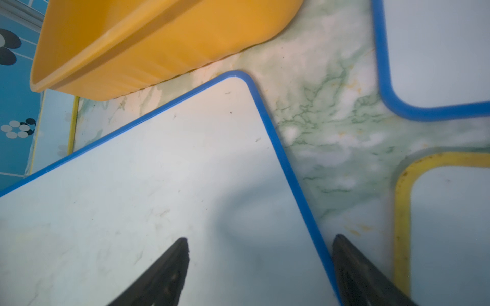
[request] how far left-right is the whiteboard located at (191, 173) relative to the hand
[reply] Estimate: 0.054 meters left.
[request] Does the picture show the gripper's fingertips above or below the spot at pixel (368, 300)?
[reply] The gripper's fingertips appear above the spot at pixel (368, 300) in the picture.
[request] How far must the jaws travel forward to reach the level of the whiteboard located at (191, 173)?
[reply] The whiteboard located at (191, 173) is 0.063 meters ahead.
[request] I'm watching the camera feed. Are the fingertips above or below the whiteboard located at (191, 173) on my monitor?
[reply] In the shot, the fingertips are below the whiteboard located at (191, 173).
